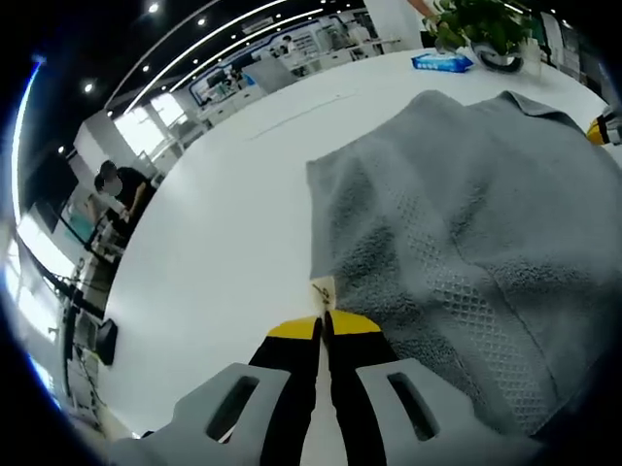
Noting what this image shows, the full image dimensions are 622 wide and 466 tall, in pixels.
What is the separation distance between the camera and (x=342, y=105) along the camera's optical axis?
0.348 meters

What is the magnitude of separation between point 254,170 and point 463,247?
0.938 feet

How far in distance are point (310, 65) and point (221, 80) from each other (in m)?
3.831

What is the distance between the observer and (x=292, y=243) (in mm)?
173

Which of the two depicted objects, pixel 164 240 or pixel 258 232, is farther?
pixel 164 240

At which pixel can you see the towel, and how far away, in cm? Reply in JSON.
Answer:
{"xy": [457, 223], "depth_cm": 11.4}

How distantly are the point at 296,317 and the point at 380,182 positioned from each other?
0.124 metres

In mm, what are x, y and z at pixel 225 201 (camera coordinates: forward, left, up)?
(270, 131, 36)

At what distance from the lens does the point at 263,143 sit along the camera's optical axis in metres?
0.359

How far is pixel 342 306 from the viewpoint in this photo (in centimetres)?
12.2

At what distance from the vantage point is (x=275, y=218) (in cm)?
20.1

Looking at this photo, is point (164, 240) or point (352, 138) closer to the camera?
point (352, 138)

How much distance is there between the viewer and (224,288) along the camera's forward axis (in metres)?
0.169

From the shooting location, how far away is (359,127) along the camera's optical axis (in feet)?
0.859

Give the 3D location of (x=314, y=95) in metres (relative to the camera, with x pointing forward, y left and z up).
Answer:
(0.480, 0.012, 0.357)

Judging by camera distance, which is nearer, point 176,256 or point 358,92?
point 176,256

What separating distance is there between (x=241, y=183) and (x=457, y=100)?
0.373 meters

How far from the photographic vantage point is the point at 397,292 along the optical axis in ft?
0.360
